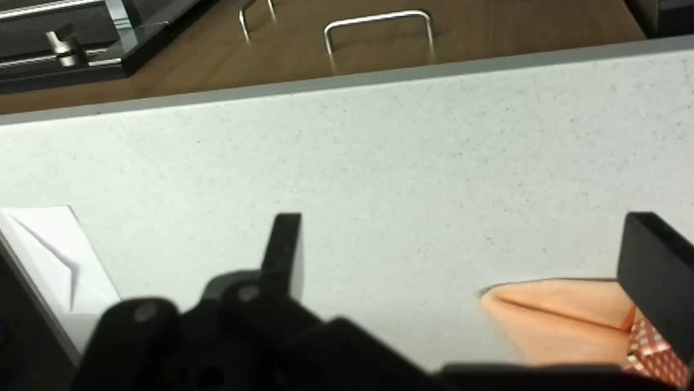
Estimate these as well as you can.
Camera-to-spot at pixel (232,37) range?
738 millimeters
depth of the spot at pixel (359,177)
547 millimeters
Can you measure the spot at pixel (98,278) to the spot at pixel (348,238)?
319 millimeters
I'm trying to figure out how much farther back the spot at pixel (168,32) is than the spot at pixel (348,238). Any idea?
205 millimeters
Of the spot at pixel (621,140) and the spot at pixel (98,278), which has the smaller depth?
the spot at pixel (621,140)
